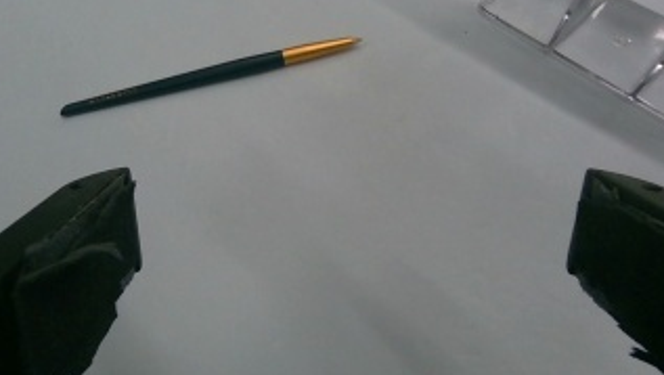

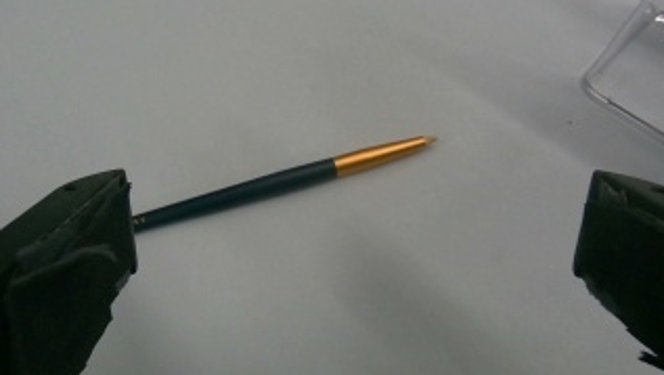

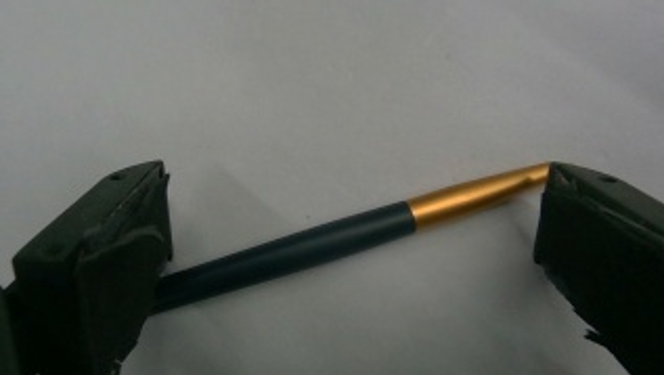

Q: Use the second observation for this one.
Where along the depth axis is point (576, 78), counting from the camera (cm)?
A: The depth is 18.8 centimetres.
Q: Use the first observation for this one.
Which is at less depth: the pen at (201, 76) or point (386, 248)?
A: Point (386, 248), by the look of it.
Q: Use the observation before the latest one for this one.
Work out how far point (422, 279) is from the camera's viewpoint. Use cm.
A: Maybe 15.8 centimetres.
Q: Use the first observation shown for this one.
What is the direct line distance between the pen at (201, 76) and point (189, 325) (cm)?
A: 11.5 centimetres or so.
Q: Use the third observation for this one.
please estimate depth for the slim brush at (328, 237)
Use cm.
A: 9.9 centimetres, roughly.
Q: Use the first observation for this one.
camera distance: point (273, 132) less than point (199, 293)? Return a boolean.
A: False
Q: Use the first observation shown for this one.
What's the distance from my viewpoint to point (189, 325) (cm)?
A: About 16.8 centimetres from the camera.
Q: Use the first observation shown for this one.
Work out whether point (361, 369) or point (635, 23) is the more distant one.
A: Probably point (635, 23).
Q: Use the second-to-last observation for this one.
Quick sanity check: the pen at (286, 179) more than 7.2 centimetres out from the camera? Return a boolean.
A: True
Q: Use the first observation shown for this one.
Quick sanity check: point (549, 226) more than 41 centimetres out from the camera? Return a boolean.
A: False
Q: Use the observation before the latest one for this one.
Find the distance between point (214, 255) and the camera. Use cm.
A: Approximately 16.3 centimetres.
